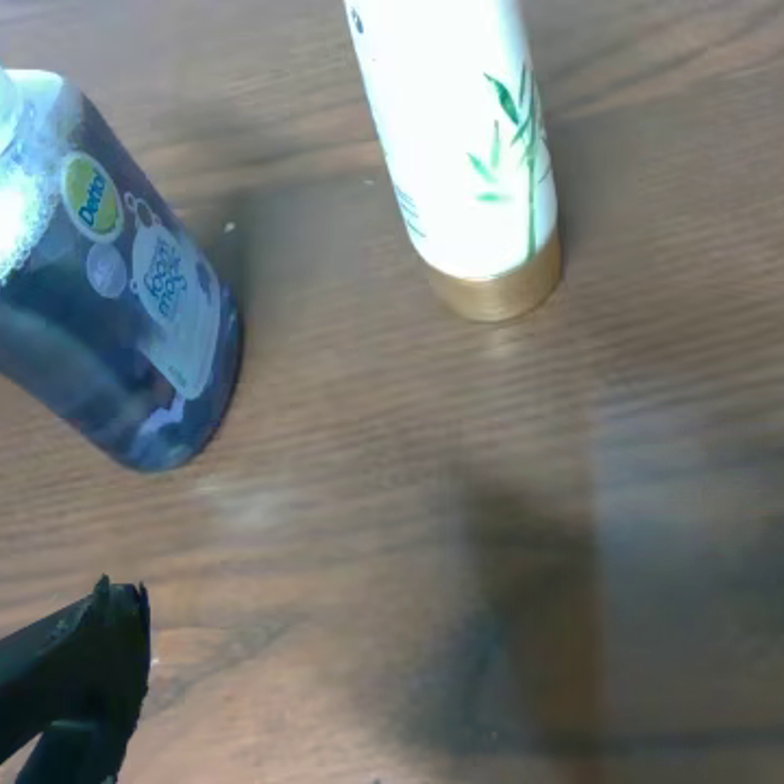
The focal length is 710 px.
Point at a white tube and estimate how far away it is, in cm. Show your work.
Location: (458, 140)
Opposite edges: (388, 168), (546, 134)
Apparent span = √((546 − 388)² + (168 − 134)²) = 162 px
True span ≈ 4.6 cm
Distance = focal length × true span / apparent span = 710 × 4.6 / 162 = 20.2 cm
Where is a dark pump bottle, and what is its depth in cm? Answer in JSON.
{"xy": [66, 286], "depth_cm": 18.0}
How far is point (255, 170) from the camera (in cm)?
30.9
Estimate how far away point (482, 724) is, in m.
0.180
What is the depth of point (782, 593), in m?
0.184
